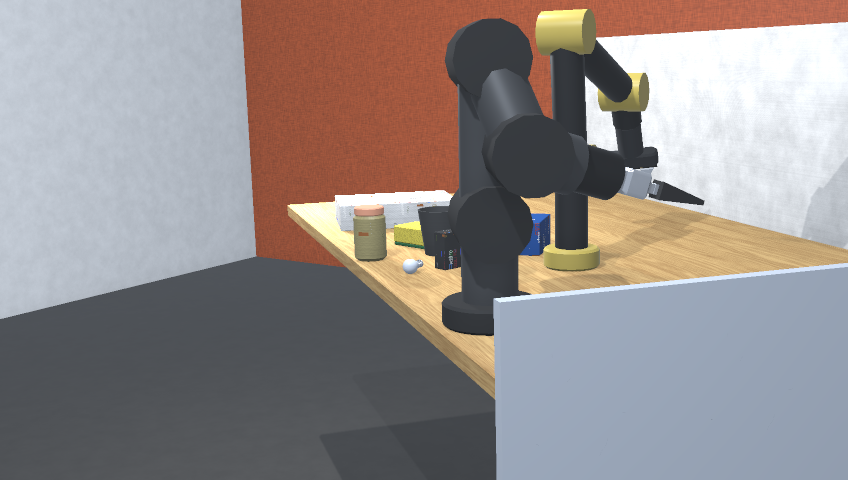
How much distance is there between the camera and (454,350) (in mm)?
1332

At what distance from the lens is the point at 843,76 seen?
183.5 cm

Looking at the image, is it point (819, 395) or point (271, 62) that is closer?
point (819, 395)

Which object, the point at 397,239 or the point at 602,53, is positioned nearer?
the point at 602,53

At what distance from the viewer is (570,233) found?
1751 millimetres

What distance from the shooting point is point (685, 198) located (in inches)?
53.50

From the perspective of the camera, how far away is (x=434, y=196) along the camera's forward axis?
91.74 inches

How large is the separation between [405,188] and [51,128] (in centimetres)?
170.6

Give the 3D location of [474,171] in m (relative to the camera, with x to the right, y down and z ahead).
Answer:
(0.068, -0.092, 1.352)

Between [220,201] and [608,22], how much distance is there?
238.3cm

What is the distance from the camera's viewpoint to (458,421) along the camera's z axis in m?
3.085

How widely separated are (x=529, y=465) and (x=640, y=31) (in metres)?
3.387

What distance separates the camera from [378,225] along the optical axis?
6.141 ft

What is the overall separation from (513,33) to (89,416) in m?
2.412

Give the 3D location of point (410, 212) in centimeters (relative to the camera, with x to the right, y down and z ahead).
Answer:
(-3.0, -6.1, 224.6)

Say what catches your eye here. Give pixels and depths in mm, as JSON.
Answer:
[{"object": "jar", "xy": [369, 233], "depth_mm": 1869}]

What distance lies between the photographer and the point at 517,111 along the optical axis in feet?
4.206

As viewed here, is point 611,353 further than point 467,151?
No
